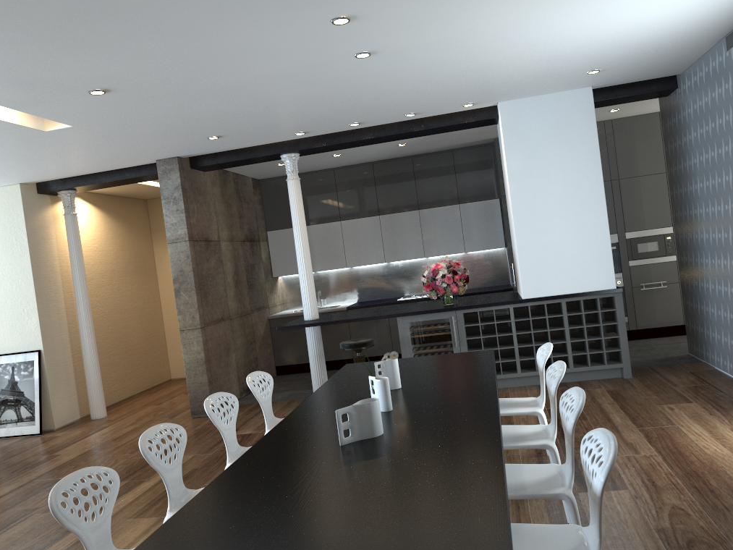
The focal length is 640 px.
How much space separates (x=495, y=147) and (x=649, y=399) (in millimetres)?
4401

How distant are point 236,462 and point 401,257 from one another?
689cm

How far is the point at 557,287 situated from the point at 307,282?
2.82 meters

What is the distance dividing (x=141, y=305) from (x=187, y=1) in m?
7.43

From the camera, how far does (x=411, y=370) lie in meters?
4.60

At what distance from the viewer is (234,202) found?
347 inches

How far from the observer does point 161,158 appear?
23.9 feet

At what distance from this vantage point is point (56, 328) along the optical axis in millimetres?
7997

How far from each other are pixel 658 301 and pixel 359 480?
23.9ft

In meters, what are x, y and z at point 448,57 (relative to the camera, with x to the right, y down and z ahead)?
(0.62, -1.65, 4.86)

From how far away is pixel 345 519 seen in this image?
2.08 meters

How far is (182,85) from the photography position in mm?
4708

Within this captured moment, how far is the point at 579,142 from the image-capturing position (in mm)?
6516

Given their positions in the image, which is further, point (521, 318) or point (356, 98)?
point (521, 318)

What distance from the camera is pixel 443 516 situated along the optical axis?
201 cm

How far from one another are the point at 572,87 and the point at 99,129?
451 cm

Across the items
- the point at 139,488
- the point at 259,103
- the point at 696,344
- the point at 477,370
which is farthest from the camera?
the point at 696,344

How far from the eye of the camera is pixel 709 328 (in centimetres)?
655

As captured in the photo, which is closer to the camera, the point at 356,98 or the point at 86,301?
the point at 356,98

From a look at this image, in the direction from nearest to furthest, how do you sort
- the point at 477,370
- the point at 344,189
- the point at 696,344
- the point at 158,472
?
the point at 158,472
the point at 477,370
the point at 696,344
the point at 344,189

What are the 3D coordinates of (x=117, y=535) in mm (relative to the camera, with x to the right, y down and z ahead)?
(-1606, 1683, 4146)

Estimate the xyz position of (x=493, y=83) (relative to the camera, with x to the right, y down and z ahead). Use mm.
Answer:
(1159, -1742, 5835)

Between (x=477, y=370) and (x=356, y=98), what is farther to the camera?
(x=356, y=98)
